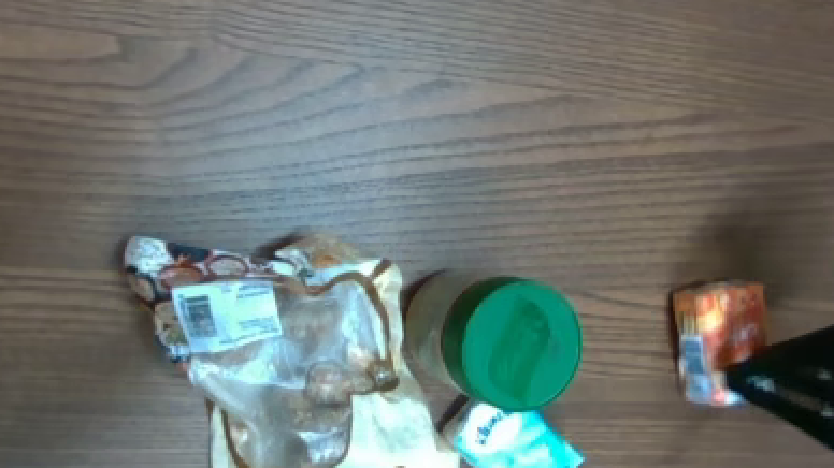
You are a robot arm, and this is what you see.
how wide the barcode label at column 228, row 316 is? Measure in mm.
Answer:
Roughly 48 mm.
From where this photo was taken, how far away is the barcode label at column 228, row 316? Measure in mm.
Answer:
About 347 mm.
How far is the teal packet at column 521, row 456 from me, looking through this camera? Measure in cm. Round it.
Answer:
Maybe 41 cm.
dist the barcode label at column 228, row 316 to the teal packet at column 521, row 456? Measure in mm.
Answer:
Roughly 191 mm.
